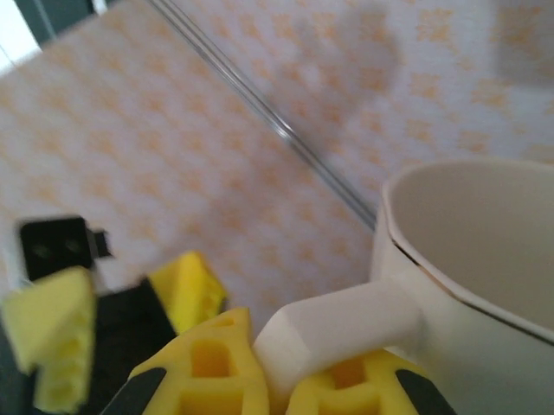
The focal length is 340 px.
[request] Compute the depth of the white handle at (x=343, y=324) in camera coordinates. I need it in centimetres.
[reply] 6.9 cm.
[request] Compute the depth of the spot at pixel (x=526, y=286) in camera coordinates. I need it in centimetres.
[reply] 11.5 cm.
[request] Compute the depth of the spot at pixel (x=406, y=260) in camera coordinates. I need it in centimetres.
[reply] 7.8 cm.
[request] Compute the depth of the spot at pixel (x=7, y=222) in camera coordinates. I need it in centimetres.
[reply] 62.2 cm.
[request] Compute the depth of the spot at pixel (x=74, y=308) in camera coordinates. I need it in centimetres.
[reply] 13.6 cm.
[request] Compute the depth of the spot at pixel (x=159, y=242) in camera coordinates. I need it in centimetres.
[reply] 70.9 cm.
